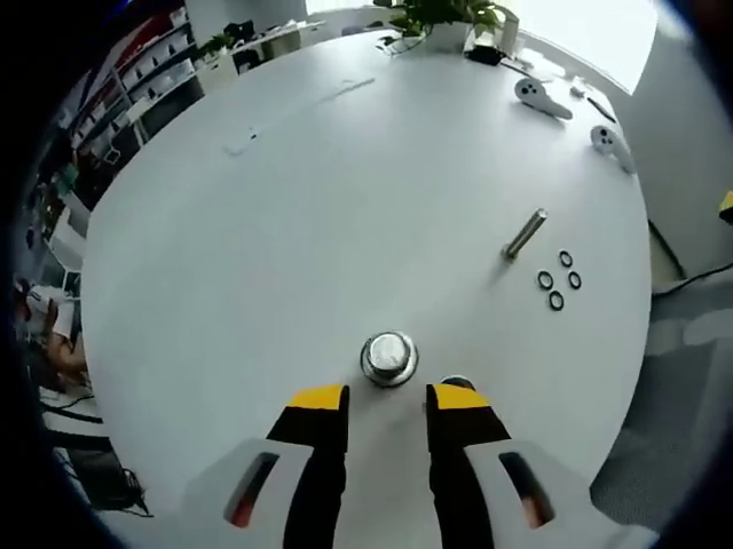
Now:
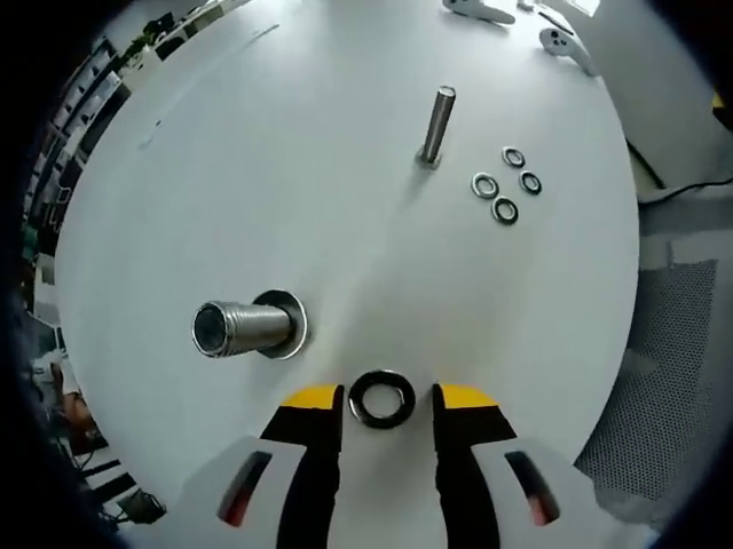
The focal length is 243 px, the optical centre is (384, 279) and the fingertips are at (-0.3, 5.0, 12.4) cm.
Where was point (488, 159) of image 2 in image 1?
[548, 258]
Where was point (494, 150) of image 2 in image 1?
[553, 251]
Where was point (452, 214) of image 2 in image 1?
[519, 299]
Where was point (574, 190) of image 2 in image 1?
[604, 287]
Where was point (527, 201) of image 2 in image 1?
[570, 294]
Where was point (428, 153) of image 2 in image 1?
[511, 250]
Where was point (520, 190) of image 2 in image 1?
[567, 285]
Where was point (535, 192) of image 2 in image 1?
[576, 288]
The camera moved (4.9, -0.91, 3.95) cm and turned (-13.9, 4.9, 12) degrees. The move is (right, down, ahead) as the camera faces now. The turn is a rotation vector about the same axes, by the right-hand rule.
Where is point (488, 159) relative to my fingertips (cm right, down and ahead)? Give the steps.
Match in image 1: (548, 258)
Lens distortion: too large to triangulate
Depth: about 14.3 cm
Right of the camera: about 7.2 cm
Down from the camera: about -8.3 cm
Offset = (right, down, depth) - fingertips = (7.2, -8.3, 14.3) - (-0.3, 5.0, 12.4) = (7.5, -13.3, 1.9) cm
Is that point where the fingertips would close? no
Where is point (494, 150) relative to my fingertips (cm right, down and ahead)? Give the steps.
Match in image 1: (553, 251)
Lens distortion: too large to triangulate
Depth: about 14.4 cm
Right of the camera: about 7.9 cm
Down from the camera: about -9.3 cm
Offset = (right, down, depth) - fingertips = (7.9, -9.3, 14.4) - (-0.3, 5.0, 12.4) = (8.2, -14.3, 2.0) cm
Is that point where the fingertips would close? no
